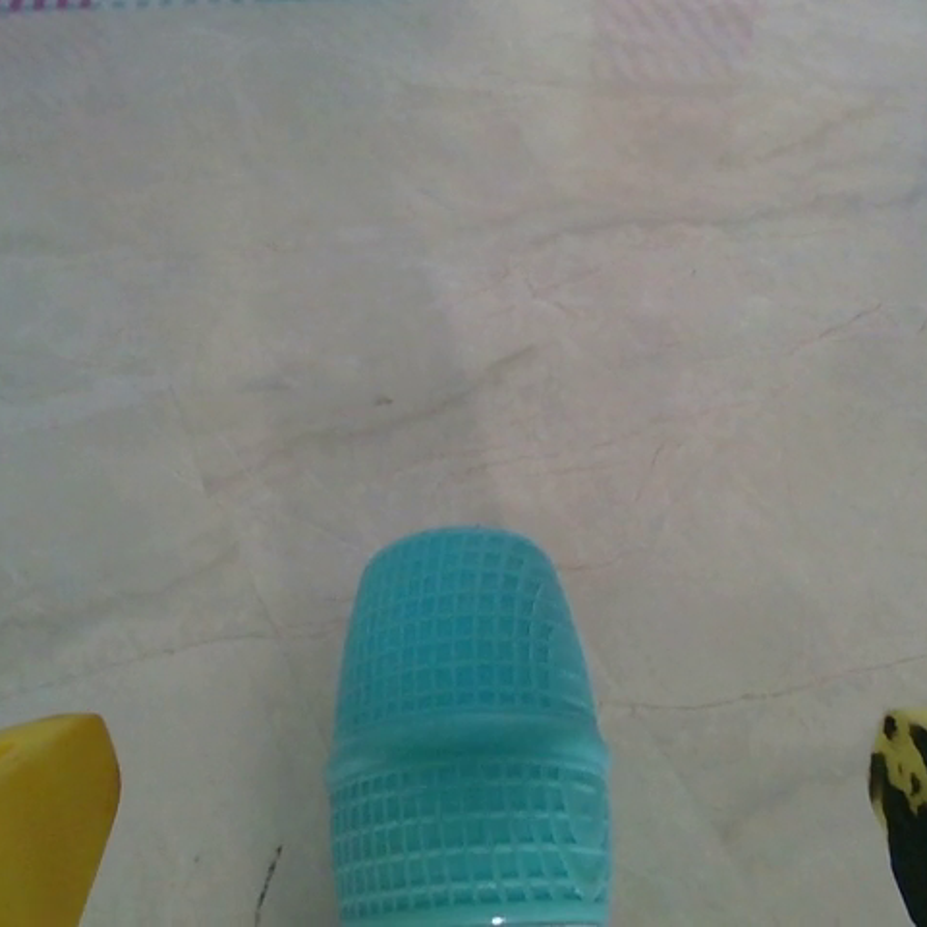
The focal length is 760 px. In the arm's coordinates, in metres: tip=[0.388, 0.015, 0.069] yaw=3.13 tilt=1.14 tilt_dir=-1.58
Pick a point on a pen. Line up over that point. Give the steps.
Pen: pixel (472, 734)
Going straight down, the gripper lands at: (493, 787)
Offset right in the picture: about -0.002 m
Offset up in the picture: about 0.007 m
Picture right, in the arm's axes = (cos(yaw), sin(yaw)) = (cos(3.13), sin(3.13)) = (-1.000, 0.012)
Picture up, in the arm's axes = (-sin(yaw), cos(yaw)) = (-0.012, -1.000)
Move = offset right * picture right + offset up * picture up = -0.002 * (-1.000, 0.012) + 0.007 * (-0.012, -1.000) = (0.002, -0.007) m
Goal = tip + move = (0.388, 0.015) + (0.002, -0.007) = (0.390, 0.008) m
Distance to move = sqrt(0.002^2 + (-0.007)^2) = 0.007 m
Lined up before the move (within 0.02 m)? 0.007 < 0.02, so yes
